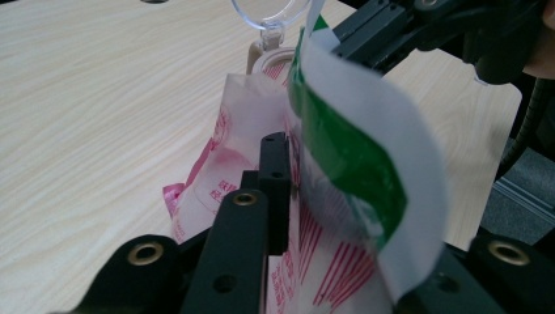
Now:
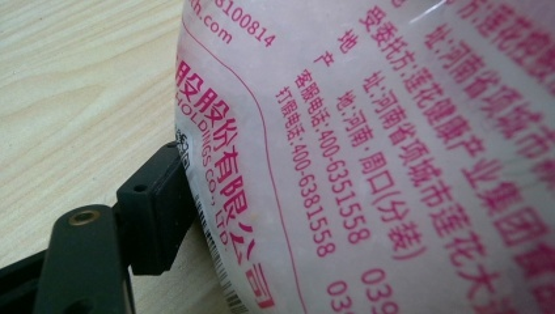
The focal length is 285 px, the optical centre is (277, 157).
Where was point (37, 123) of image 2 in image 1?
[68, 253]
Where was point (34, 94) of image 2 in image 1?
[62, 234]
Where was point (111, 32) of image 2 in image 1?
[106, 184]
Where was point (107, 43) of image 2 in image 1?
[105, 193]
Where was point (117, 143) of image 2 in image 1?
hidden
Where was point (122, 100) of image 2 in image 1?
[120, 231]
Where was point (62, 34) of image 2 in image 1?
[73, 189]
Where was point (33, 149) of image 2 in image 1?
[69, 270]
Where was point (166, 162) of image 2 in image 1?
on the gripper
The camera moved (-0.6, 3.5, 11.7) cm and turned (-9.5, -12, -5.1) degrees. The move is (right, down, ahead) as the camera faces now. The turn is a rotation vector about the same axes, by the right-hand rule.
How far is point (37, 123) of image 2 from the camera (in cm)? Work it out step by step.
In image 1: (68, 253)
Lens distortion: small
Without the rotation = (68, 253) rotated by (9.5, 12, 5.1) degrees = (149, 181)
Disparity in x = 149 - 37 = 112 px
Pixels from centre = 149 - 277 = -128 px
Depth = (focal length × move right - pixels from centre × move ahead) / disparity = (285 × (-0.6) - (-128) × 11.7) / 112 = (-171 - (-1497.6)) / 112 = 1326.6 / 112 = 11.8 cm
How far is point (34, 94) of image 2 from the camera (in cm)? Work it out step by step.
In image 1: (62, 234)
Lens distortion: small
Without the rotation = (62, 234) rotated by (9.5, 12, 5.1) degrees = (145, 165)
Disparity in x = 145 - 34 = 111 px
Pixels from centre = 145 - 277 = -132 px
Depth = (focal length × move right - pixels from centre × move ahead) / disparity = (285 × (-0.6) - (-132) × 11.7) / 111 = (-171 - (-1544.4)) / 111 = 1373.4 / 111 = 12.4 cm
